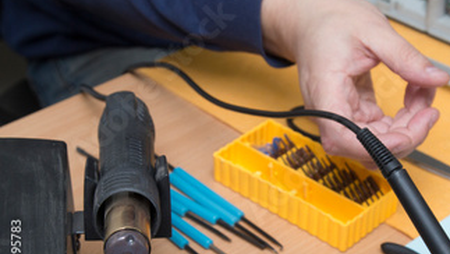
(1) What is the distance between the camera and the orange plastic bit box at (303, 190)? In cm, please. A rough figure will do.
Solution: About 95 cm
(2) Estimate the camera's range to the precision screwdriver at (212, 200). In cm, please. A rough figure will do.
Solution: About 96 cm
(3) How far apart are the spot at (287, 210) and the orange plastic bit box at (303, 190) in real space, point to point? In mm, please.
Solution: About 20 mm
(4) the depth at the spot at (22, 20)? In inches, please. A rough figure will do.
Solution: About 49 in
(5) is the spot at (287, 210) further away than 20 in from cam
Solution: Yes
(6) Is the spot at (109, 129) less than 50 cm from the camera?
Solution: No
